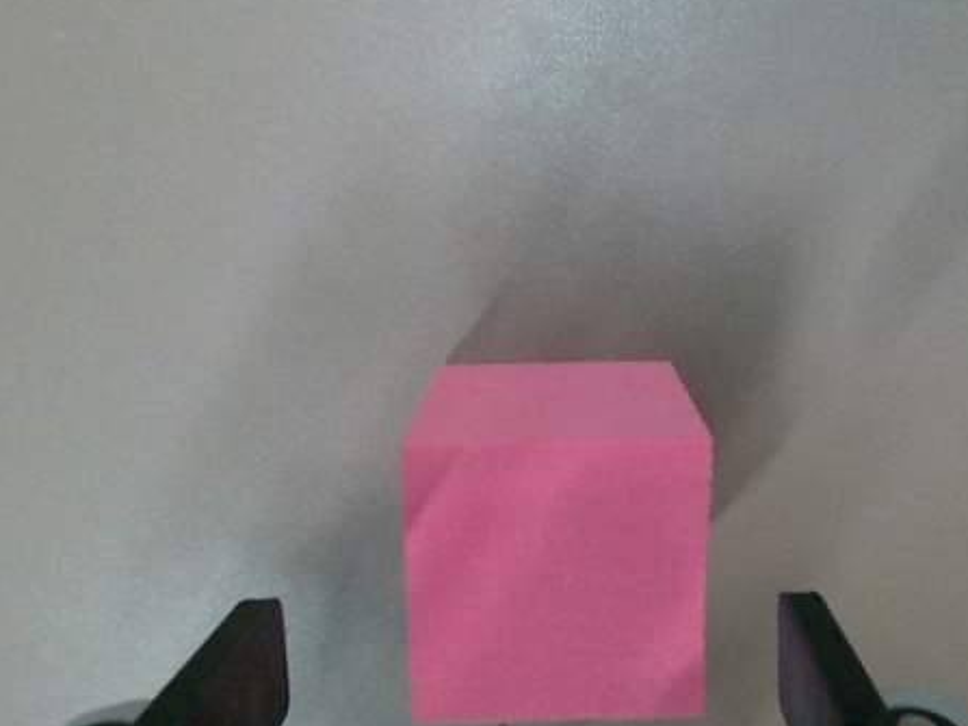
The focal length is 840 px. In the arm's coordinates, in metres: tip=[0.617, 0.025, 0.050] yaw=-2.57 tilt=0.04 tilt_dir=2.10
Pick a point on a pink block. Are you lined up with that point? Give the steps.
Pink block: pixel (557, 480)
Spot straight below the gripper: (534, 605)
Offset right in the picture ≈ 0.006 m
Offset up in the picture ≈ 0.027 m
Picture right, in the arm's axes = (cos(yaw), sin(yaw)) = (cos(-2.57), sin(-2.57)) = (-0.841, -0.541)
Picture up, in the arm's axes = (-sin(yaw), cos(yaw)) = (0.541, -0.841)
Move = offset right × picture right + offset up × picture up = 0.006 × (-0.841, -0.541) + 0.027 × (0.541, -0.841) = (0.010, -0.026) m
Target = tip + move = (0.617, 0.025) + (0.010, -0.026) = (0.627, -0.001) m
Distance to move = √(0.010² + (-0.026)²) = 0.028 m
Lined up (within 0.02 m)? 0.028 ≥ 0.02, so no
